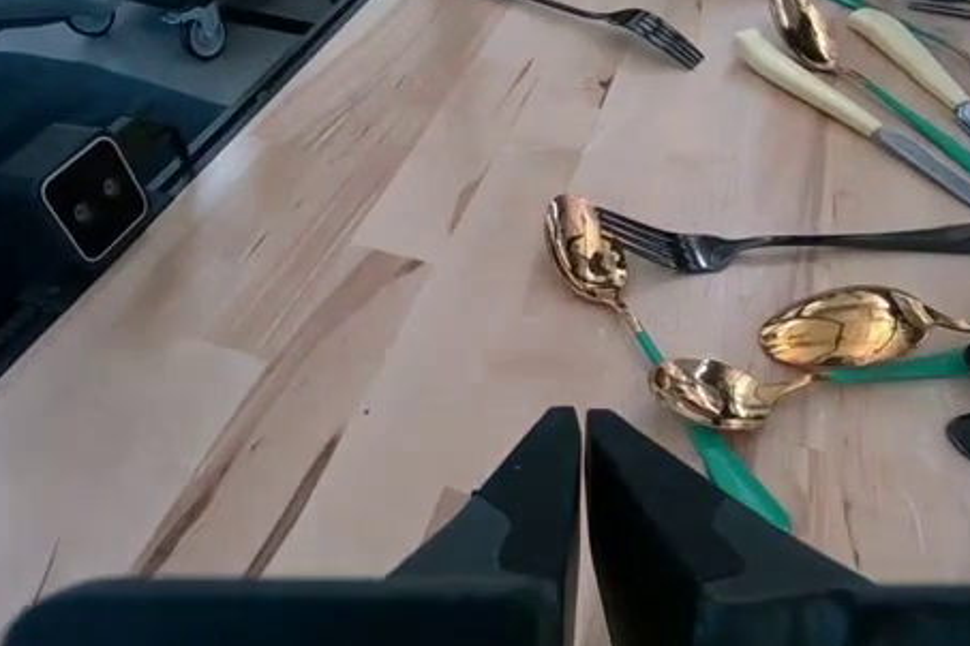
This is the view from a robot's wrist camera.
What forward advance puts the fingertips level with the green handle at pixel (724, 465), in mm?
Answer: 126mm
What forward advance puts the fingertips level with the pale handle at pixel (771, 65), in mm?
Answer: 361mm
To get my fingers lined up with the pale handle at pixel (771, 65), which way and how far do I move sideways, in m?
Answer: right: 0.144m
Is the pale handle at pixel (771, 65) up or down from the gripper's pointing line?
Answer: up
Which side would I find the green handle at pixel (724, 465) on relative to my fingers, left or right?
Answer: right
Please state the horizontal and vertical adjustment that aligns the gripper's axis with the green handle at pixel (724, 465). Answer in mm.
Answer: right: 64mm, down: 84mm
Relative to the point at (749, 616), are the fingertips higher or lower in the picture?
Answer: higher
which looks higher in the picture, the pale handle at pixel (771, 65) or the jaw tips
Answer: the pale handle at pixel (771, 65)
